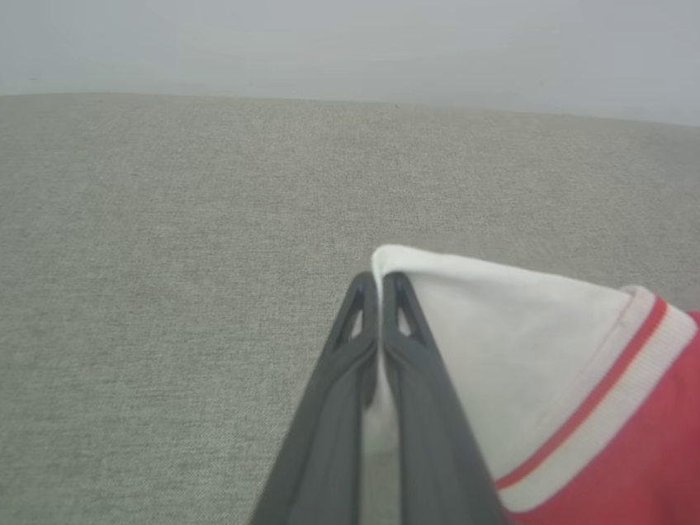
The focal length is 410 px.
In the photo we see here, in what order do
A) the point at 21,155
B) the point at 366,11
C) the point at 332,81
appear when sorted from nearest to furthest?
the point at 21,155 → the point at 366,11 → the point at 332,81

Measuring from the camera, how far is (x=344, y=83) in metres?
0.548

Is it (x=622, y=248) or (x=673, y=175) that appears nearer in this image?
(x=622, y=248)

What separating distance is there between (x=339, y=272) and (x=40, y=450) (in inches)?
5.64

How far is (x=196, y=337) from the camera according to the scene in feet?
0.651

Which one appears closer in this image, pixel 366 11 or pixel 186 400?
pixel 186 400

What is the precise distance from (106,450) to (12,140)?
0.904ft

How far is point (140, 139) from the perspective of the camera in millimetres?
325

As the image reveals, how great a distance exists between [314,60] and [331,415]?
545mm

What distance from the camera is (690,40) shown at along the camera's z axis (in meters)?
0.490

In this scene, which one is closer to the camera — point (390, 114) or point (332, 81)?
point (390, 114)

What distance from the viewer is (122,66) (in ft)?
1.776

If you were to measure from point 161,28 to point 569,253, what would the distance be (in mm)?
532

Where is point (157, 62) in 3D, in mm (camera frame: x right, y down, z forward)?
(-245, -256, 536)

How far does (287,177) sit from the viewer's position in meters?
0.285

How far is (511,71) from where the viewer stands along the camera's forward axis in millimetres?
529

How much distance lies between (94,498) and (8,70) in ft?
2.028

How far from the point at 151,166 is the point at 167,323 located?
0.142 m

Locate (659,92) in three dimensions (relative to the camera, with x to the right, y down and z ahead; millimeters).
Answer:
(467, -259, 545)

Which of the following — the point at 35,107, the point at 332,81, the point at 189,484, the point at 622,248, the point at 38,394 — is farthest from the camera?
the point at 332,81

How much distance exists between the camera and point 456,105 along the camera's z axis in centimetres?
56.4

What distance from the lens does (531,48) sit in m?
0.507

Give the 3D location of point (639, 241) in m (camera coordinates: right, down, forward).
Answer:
(0.192, -0.014, 0.245)
